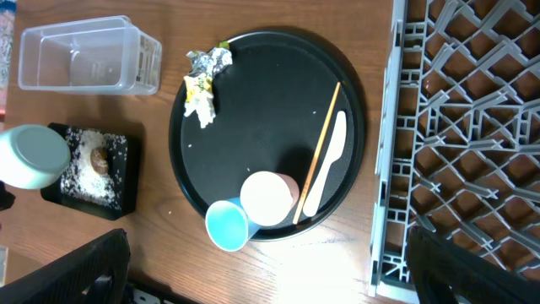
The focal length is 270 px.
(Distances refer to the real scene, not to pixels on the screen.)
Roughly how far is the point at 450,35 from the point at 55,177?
0.680m

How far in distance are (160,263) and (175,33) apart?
477 millimetres

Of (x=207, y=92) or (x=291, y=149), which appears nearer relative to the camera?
(x=291, y=149)

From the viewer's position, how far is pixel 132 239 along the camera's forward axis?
23.48 inches

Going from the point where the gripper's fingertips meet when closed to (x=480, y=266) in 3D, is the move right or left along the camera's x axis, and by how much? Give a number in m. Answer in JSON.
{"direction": "right", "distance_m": 0.052}

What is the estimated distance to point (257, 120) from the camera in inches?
19.15

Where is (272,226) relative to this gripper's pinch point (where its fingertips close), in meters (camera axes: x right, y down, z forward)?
(0.008, 0.097, 0.381)

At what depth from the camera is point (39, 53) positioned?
0.611m

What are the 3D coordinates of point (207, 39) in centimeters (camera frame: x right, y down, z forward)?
(-11.7, -21.7, 53.1)

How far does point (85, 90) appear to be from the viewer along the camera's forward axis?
22.06 inches

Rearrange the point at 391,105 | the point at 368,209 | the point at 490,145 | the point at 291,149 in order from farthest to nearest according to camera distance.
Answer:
1. the point at 291,149
2. the point at 368,209
3. the point at 490,145
4. the point at 391,105

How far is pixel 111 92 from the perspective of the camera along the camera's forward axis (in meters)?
0.550

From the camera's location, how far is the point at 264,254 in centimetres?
48.5

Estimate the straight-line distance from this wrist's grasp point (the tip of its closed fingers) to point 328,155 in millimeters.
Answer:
356

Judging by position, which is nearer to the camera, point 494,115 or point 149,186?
point 494,115

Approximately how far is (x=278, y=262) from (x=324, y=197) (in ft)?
0.470

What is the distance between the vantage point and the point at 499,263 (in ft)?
1.142

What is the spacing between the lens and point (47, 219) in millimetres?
700

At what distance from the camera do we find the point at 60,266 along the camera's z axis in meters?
0.067

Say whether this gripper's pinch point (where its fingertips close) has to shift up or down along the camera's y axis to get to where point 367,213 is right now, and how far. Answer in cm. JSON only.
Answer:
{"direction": "down", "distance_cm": 6.2}

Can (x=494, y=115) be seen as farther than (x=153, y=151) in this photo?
No

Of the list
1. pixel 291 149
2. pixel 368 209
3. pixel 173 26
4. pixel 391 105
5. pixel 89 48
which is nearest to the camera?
pixel 391 105

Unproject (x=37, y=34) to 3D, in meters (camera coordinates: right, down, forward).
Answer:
(-0.502, -0.255, 0.592)

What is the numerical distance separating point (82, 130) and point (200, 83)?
31.5 cm

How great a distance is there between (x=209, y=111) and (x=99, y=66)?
0.340m

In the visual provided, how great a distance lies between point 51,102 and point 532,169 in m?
0.976

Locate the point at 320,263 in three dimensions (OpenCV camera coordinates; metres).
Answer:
(0.087, 0.186, 0.449)
